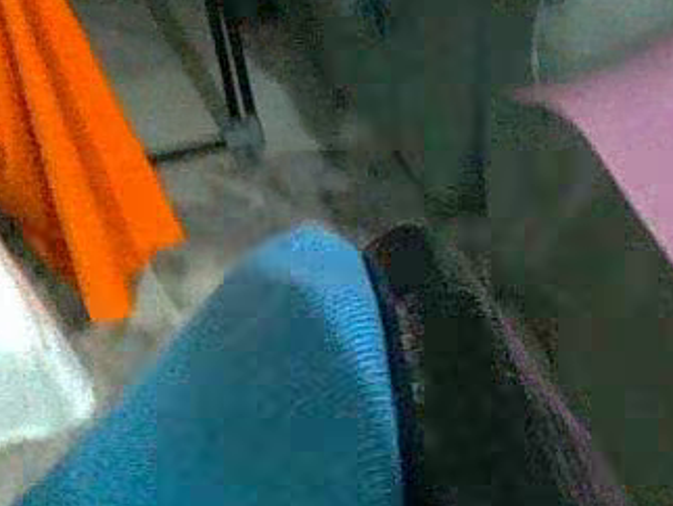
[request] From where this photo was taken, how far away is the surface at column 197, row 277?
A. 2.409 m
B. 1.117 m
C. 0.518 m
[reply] B. 1.117 m
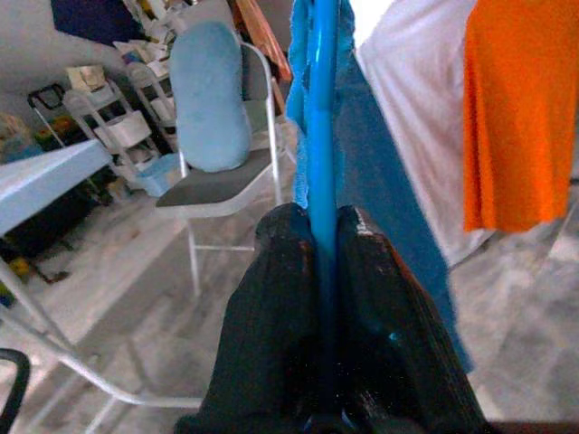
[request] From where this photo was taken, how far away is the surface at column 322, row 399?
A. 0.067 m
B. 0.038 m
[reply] A. 0.067 m
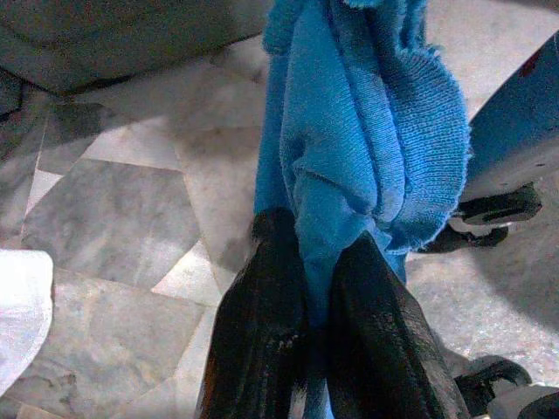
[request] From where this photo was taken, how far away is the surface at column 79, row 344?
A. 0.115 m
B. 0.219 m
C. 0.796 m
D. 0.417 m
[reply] C. 0.796 m
